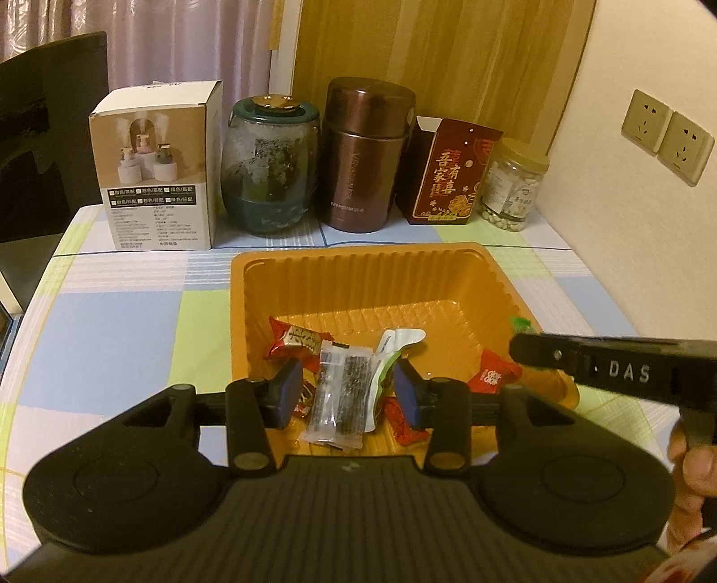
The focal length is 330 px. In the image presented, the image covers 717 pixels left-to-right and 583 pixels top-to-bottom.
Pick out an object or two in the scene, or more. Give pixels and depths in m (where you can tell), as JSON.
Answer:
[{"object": "glass jar", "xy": [268, 170]}, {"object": "white carton", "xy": [157, 170], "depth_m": 0.294}, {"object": "red box", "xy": [453, 175], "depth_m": 0.438}, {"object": "white-green packet", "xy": [398, 340], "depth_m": 0.296}, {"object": "brown canister", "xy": [363, 157], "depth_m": 0.385}, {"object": "orange plastic tray", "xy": [358, 255], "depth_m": 0.320}]

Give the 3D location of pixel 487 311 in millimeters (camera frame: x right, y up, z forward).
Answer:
(145, -28, 336)

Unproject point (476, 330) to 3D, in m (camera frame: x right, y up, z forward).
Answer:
(0.137, -0.050, 0.345)

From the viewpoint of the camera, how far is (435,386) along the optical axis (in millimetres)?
102

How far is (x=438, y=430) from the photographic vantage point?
7.4 cm

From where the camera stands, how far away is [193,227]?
0.354 meters

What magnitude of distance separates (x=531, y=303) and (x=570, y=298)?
9.1 centimetres

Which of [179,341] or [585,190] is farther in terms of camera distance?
[585,190]

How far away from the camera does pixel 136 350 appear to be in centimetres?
26.6

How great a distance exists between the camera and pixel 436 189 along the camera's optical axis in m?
0.449

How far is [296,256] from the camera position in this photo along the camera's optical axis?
12.02 inches

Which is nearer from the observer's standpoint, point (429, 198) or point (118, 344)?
point (118, 344)

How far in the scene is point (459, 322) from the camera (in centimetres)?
36.0

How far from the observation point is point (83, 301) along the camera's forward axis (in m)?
0.287

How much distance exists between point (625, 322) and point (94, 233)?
2.681 feet

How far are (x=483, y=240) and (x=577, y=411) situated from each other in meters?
0.293

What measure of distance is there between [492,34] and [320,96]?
0.946 feet

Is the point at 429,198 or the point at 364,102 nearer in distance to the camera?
the point at 364,102
